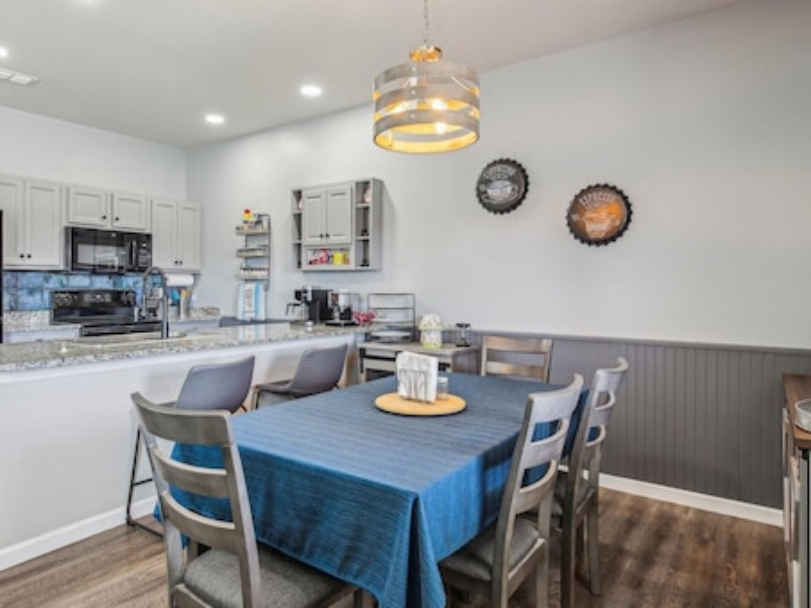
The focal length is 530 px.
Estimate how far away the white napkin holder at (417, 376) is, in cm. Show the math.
Opposite edges: (417, 352), (417, 401)
Physical span ~ 20.4 cm
Span in pixels = 401 - 352 = 49 px
Distance from the camera = focal length * physical span / span in pixels = 530 * 20.4 / 49 = 220.7 cm
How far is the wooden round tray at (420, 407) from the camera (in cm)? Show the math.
Opposite edges: (373, 404), (466, 406)
Physical span ~ 37.5 cm
Span in pixels = sqrt((466 - 373)**2 + (406 - 404)**2) = 93 px
Distance from the camera = focal length * physical span / span in pixels = 530 * 37.5 / 93 = 213.7 cm
